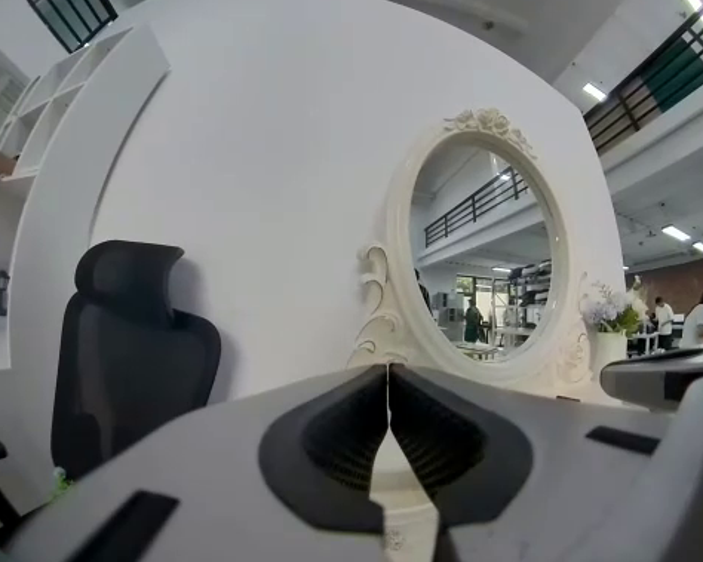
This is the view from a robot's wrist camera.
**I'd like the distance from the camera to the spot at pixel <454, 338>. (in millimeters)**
About 435 millimeters

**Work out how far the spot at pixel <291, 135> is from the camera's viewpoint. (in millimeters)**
About 521 millimeters

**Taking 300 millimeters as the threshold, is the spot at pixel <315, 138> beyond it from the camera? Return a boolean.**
True

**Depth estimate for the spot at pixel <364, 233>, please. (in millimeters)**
About 502 millimeters

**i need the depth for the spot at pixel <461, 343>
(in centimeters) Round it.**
About 44 centimeters

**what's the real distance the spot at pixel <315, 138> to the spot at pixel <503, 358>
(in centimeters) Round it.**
About 71 centimeters

